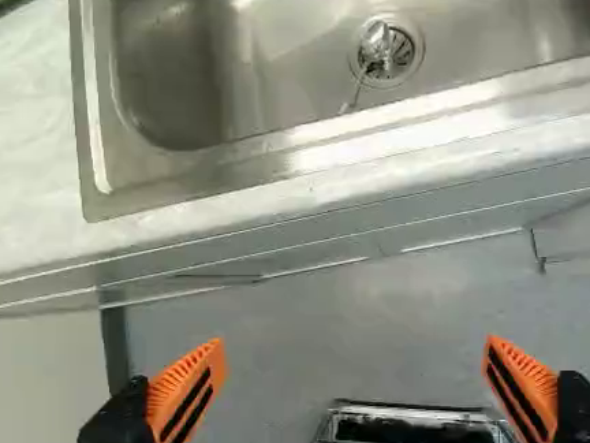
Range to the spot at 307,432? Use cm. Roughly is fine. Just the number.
119
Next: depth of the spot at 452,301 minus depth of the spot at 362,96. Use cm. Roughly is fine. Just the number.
71
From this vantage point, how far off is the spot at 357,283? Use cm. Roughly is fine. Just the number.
124
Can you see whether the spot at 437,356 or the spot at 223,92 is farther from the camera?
spot at 437,356
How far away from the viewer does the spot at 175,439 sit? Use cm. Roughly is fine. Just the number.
13
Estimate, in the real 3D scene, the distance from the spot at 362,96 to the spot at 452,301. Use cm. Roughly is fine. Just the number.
97
